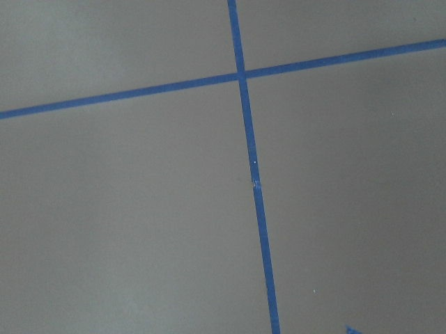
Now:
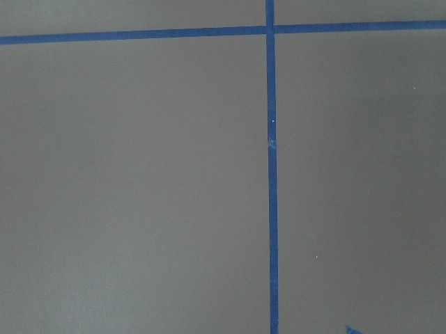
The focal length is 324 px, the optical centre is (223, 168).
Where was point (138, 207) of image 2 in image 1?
[136, 258]
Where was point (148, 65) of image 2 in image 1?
[131, 122]
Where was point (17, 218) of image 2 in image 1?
[27, 278]
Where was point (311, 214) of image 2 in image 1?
[303, 250]
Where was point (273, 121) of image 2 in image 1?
[255, 162]
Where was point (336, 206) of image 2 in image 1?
[327, 239]
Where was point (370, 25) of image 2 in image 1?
[339, 58]
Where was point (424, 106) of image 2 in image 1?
[405, 130]
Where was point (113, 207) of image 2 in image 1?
[112, 261]
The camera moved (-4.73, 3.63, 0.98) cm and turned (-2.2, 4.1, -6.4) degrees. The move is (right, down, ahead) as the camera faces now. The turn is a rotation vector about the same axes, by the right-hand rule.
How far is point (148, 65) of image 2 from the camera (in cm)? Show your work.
Match in image 1: (131, 122)
Lens distortion: small
Corrected for the turn = (131, 122) rotated by (2.2, -4.1, 6.4) degrees = (111, 96)
Disparity in x = 111 - 148 = -37 px
Pixels from centre = 111 - 223 = -112 px
Depth = (focal length * move right - pixels from centre * move ahead) / disparity = (324 * (-4.73) - (-112) * 0.98) / (-37) = (-1532.52 - (-109.76)) / (-37) = -1422.76 / (-37) = 38.5 cm
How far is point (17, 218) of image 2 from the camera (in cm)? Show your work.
Match in image 1: (27, 278)
Lens distortion: small
Corrected for the turn = (27, 278) rotated by (2.2, -4.1, 6.4) degrees = (-15, 245)
Disparity in x = -15 - 17 = -32 px
Pixels from centre = -15 - 223 = -238 px
Depth = (focal length * move right - pixels from centre * move ahead) / disparity = (324 * (-4.73) - (-238) * 0.98) / (-32) = (-1532.52 - (-233.24)) / (-32) = -1299.28 / (-32) = 40.6 cm
